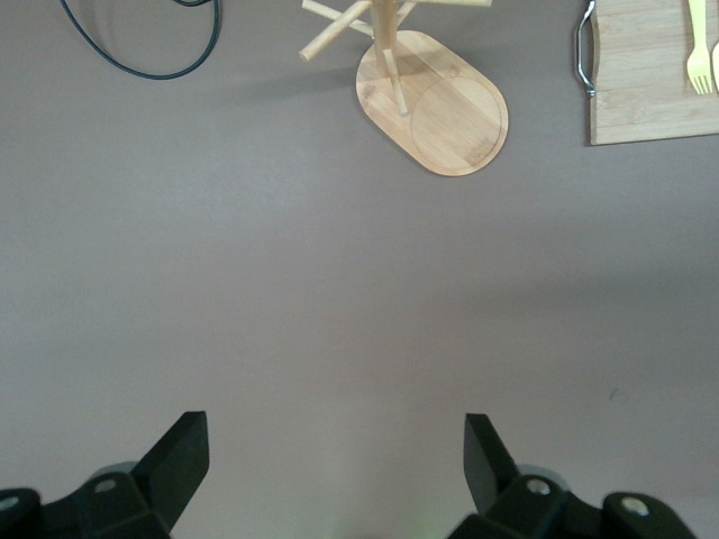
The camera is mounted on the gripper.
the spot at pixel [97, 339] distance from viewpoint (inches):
26.6
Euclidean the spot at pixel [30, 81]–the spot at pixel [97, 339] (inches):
15.2
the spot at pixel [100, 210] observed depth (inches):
25.2
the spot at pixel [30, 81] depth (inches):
24.2
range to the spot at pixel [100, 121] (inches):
24.4
